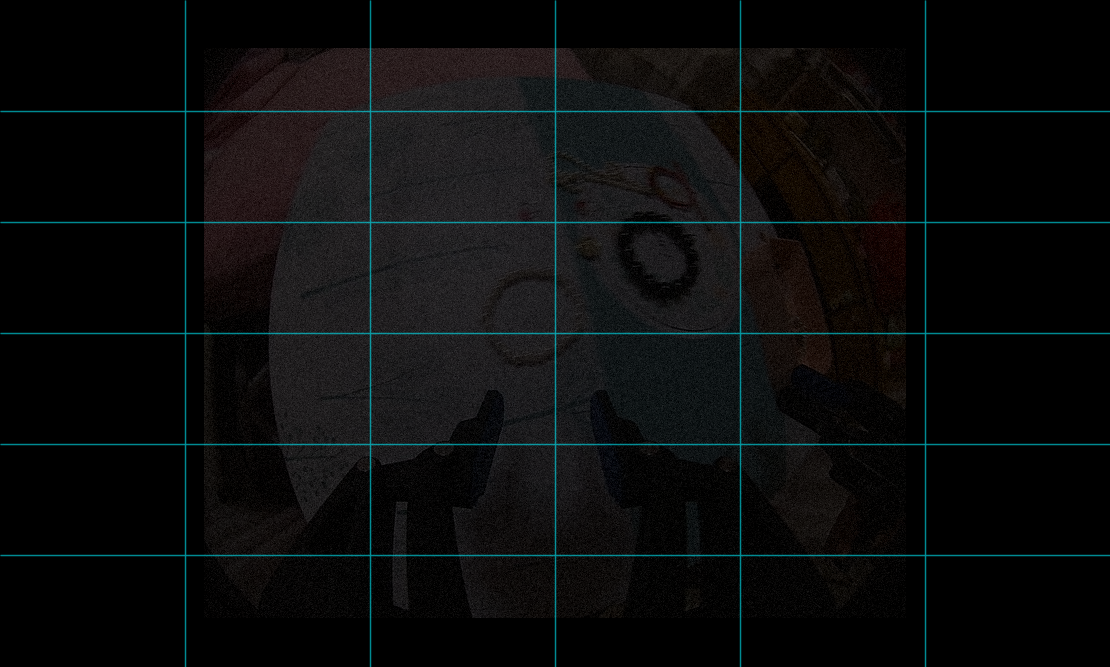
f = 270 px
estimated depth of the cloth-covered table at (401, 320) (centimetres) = 17.7
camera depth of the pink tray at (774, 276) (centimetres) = 20.4
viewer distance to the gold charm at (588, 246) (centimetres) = 21.5
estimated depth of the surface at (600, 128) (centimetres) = 27.2
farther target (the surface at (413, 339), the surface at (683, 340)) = surface at (683, 340)
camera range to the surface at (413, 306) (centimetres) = 18.1
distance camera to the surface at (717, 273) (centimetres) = 24.4
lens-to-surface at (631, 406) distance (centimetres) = 19.2
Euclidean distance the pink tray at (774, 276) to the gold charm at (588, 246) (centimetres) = 20.3
